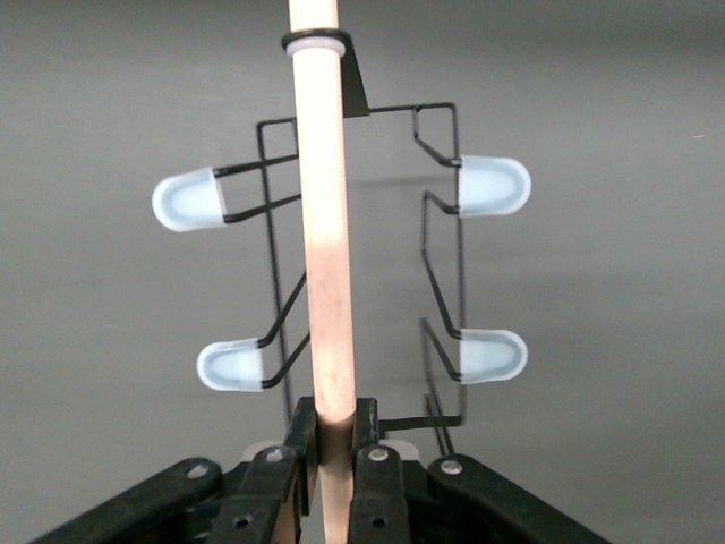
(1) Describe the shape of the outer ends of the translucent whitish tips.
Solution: Rounded, like domes
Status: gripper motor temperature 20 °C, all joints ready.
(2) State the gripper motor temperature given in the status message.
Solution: 20 °C
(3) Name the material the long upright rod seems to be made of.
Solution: Wood
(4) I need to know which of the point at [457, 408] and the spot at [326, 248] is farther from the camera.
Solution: point at [457, 408]
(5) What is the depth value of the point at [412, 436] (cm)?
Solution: 58.4
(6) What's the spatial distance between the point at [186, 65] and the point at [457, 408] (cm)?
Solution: 52.9
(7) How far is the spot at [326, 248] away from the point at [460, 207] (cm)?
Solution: 5.7
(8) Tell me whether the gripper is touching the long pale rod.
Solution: Yes, it is.
